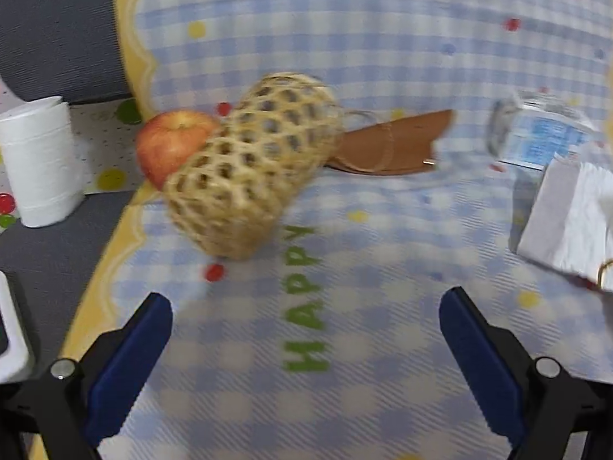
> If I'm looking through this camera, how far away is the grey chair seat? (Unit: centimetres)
roughly 21.6 centimetres
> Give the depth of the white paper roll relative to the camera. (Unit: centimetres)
roughly 22.8 centimetres
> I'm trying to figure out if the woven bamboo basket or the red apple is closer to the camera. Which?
the woven bamboo basket
